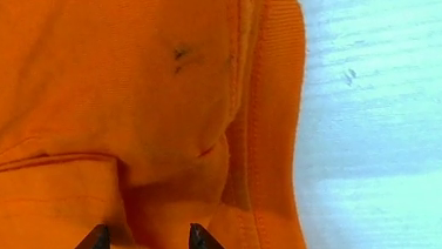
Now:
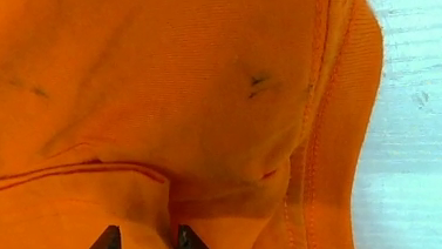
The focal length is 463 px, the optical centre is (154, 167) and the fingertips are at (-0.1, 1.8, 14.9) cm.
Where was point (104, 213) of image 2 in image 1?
[56, 209]
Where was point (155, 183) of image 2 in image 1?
[102, 172]
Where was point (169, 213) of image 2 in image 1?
[121, 203]
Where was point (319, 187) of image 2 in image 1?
[261, 169]
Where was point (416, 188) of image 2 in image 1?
[356, 166]
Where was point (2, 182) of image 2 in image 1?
out of view
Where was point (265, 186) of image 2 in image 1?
[204, 164]
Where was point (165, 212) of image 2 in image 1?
[117, 202]
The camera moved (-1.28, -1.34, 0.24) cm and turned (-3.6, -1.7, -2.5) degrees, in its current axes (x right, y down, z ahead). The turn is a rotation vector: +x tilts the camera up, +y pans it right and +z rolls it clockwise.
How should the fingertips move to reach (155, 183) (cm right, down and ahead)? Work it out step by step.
Match in image 1: (102, 172)
Lens distortion: small
With the camera's turn undone = (102, 172) rotated by (3.6, 1.7, 2.5) degrees = (116, 141)
Parallax in y = 141 - 183 = -42 px
Pixels from centre = 141 - 167 = -26 px
Depth = (focal length × move down - pixels from centre × move ahead) / parallax = (463 × (-1.34) - (-26) × 0.24) / (-42) = (-620.42 - (-6.24)) / (-42) = -614.18 / (-42) = 14.6 cm
Right of the camera = (x - centre x) × depth / focal length = (155 - 154) × 14.6 / 463 = 0.0 cm
Down from the camera = (y - centre y) × depth / focal length = (183 - 167) × 14.6 / 463 = 0.5 cm
From the fingertips = (right, down, depth) - fingertips = (0.0, 0.5, 14.6) - (-0.1, 1.8, 14.9) = (0.1, -1.3, -0.3) cm
Between the fingers? maybe
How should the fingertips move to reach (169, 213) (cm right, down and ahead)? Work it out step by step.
Match in image 1: (121, 203)
Lens distortion: small
With the camera's turn undone = (121, 203) rotated by (3.6, 1.7, 2.5) degrees = (134, 173)
Parallax in y = 173 - 213 = -40 px
Pixels from centre = 173 - 167 = 6 px
Depth = (focal length × move down - pixels from centre × move ahead) / parallax = (463 × (-1.34) - 6 × 0.24) / (-40) = (-620.42 - 1.44) / (-40) = -621.86 / (-40) = 15.5 cm
Right of the camera = (x - centre x) × depth / focal length = (169 - 154) × 15.5 / 463 = 0.5 cm
Down from the camera = (y - centre y) × depth / focal length = (213 - 167) × 15.5 / 463 = 1.5 cm
From the fingertips = (right, down, depth) - fingertips = (0.5, 1.5, 15.5) - (-0.1, 1.8, 14.9) = (0.6, -0.3, 0.6) cm
Between the fingers? maybe
